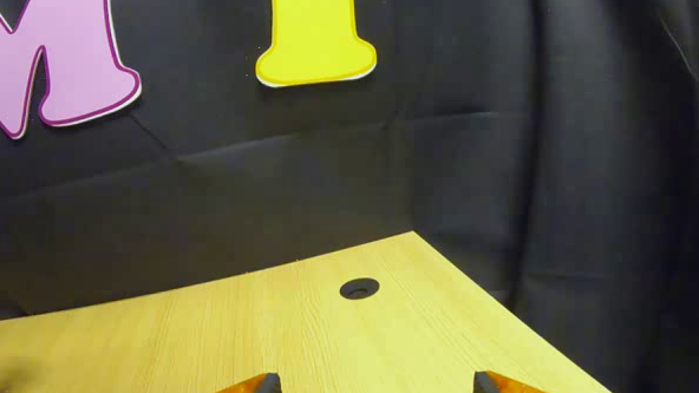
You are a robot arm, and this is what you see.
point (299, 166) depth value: 535mm
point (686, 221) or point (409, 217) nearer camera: Point (686, 221)
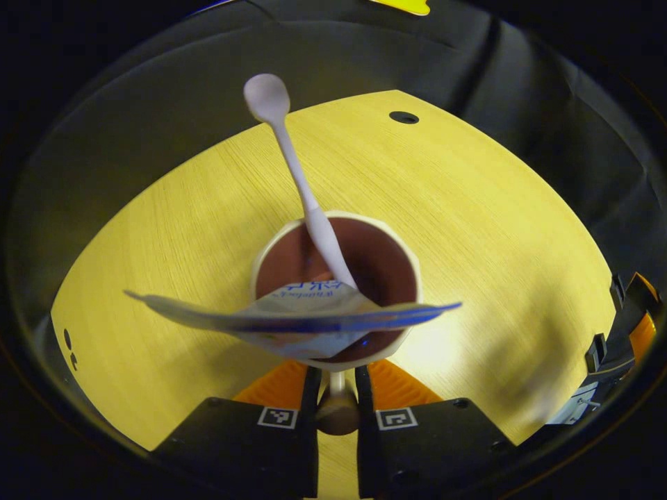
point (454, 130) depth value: 307mm
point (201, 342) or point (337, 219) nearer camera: Point (337, 219)
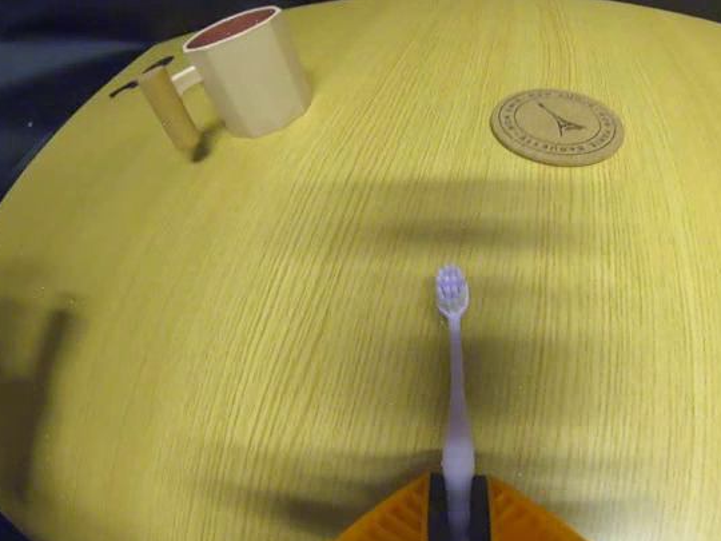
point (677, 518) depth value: 113mm
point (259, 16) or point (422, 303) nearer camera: Point (422, 303)
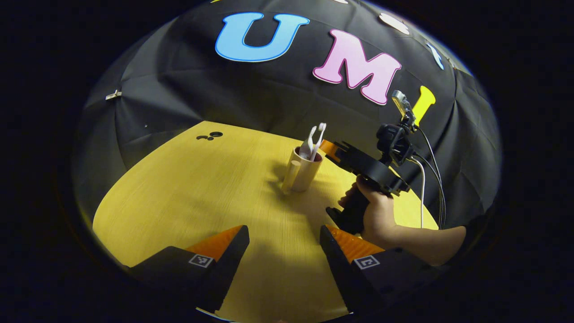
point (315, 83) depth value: 442mm
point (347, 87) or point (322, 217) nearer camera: Point (322, 217)
